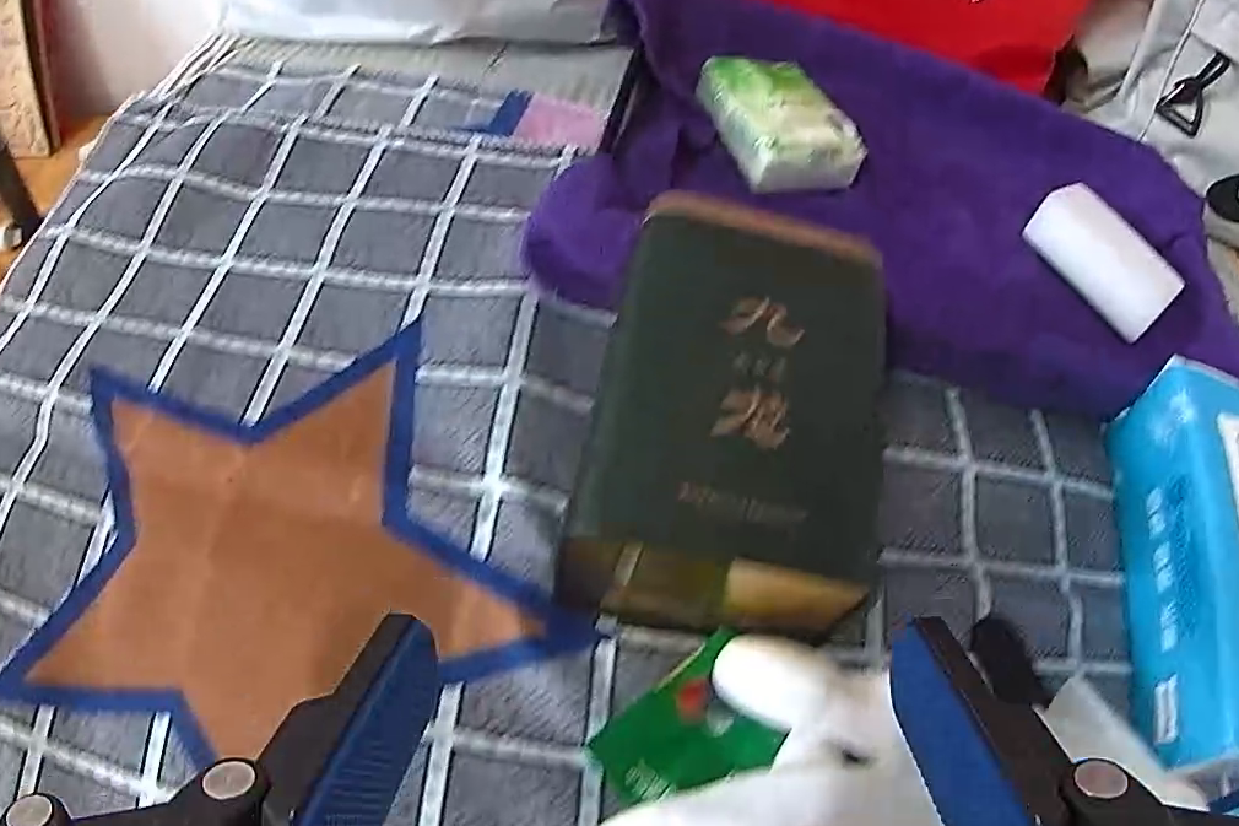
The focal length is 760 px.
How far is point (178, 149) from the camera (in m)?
0.274
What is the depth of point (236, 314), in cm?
24.6
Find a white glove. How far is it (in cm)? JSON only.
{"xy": [824, 820], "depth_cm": 15.4}
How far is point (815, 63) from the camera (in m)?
0.370
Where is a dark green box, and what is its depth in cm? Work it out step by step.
Position in the image: (739, 415)
Endpoints: (597, 392), (882, 462)
Apparent span = sqrt((882 - 597)**2 + (462 - 392)**2) = 293 px
True span ~ 7.6 cm
Depth = focal length * true span / apparent span = 760 * 7.6 / 293 = 19.7 cm
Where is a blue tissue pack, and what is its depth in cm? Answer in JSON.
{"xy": [1229, 550], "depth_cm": 20.8}
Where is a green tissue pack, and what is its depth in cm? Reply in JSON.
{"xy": [782, 123], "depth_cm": 30.7}
